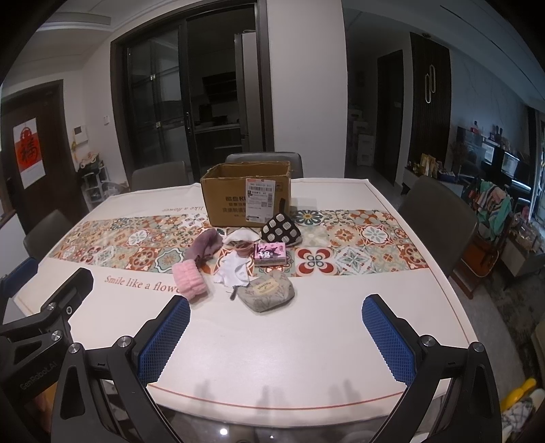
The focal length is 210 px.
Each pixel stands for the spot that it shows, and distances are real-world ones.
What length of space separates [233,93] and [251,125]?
81.76 inches

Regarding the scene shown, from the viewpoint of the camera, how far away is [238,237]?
50.5 centimetres

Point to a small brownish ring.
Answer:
(242, 247)

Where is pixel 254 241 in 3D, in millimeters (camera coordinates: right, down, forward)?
(-52, 16, 530)

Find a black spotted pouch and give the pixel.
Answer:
[281, 231]

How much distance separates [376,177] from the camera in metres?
3.01

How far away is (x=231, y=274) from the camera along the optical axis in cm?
43.7

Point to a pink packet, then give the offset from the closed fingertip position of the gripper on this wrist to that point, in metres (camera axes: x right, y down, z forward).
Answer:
(270, 254), offset (-0.011, 0.005, 0.318)

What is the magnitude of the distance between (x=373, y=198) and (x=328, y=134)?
3.336 ft

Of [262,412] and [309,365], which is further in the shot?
[309,365]

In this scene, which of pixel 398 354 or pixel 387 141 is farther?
pixel 387 141

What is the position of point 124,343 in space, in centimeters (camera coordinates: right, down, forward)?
(-6.1, 4.4, 6.0)

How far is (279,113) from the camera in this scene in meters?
1.43

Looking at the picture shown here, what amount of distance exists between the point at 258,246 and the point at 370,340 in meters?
0.30

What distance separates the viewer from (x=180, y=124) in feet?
5.19

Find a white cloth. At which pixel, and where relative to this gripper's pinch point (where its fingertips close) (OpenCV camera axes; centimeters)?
(233,271), offset (-9.2, 4.2, 31.6)

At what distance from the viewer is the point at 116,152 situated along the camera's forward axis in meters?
1.57

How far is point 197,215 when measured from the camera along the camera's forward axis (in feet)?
2.19

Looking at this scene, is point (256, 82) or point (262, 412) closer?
point (262, 412)

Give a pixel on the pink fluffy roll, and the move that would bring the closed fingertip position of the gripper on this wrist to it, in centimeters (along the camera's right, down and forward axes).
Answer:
[189,277], offset (-16.7, 4.6, 24.5)

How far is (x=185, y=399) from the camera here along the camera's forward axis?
21.7 centimetres

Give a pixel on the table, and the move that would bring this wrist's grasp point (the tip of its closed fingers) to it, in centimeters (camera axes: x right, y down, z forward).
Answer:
(306,357), offset (4.7, 15.2, 15.1)

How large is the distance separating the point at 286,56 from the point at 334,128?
0.70m
